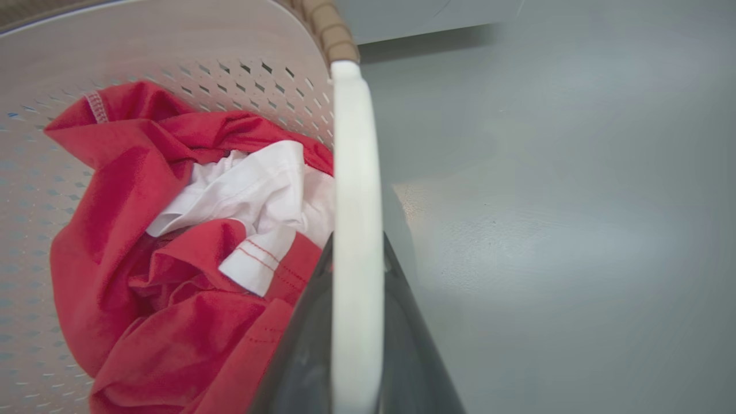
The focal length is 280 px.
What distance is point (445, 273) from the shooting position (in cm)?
20.8

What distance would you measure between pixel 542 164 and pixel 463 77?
0.092 metres

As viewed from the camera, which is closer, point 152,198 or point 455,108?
point 152,198

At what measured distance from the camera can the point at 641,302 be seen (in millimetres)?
177

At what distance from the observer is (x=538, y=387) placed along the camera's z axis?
0.184m

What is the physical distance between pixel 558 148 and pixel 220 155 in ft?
0.786

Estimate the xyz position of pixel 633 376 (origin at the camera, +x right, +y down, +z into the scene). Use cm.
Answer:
(16.8, 9.4, 17.2)

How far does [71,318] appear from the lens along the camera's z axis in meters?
0.151

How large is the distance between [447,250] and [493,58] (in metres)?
0.155

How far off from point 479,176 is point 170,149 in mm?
214

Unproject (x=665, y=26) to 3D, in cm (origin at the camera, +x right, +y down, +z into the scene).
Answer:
(21.9, -14.8, 19.5)

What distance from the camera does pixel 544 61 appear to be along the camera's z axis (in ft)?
0.695

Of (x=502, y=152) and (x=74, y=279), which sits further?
(x=502, y=152)

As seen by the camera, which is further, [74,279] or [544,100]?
[544,100]

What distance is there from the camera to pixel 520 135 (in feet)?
0.687

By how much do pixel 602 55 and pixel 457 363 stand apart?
0.247m

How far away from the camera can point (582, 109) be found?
202mm

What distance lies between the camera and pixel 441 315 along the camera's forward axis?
8.01 inches

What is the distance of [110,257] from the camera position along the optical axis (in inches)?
5.98

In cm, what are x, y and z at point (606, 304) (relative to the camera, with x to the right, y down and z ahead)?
(15.6, 5.0, 18.2)

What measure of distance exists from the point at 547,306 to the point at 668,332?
7.3cm
